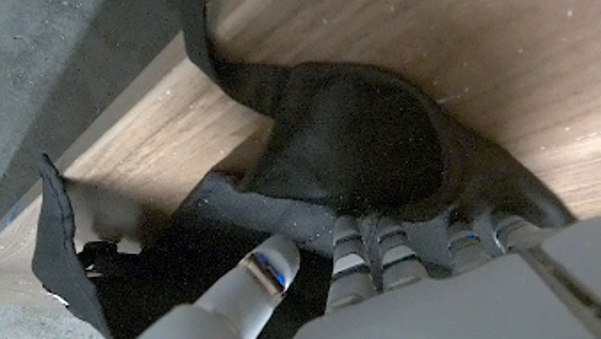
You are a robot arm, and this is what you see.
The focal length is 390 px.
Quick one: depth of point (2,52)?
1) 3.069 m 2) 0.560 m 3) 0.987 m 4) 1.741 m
3

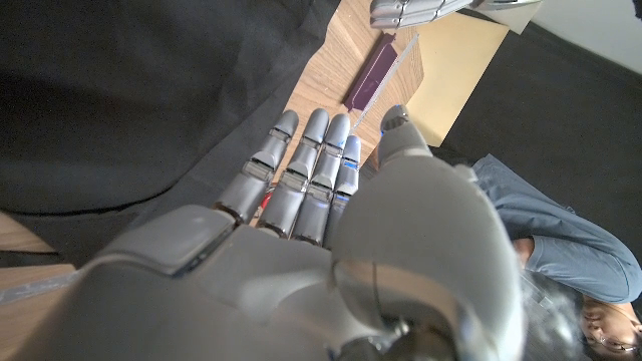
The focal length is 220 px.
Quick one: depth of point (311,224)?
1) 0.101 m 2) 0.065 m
1

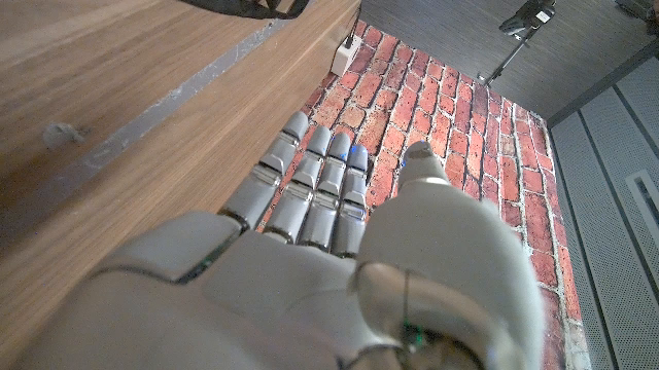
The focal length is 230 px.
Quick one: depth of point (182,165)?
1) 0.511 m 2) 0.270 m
2

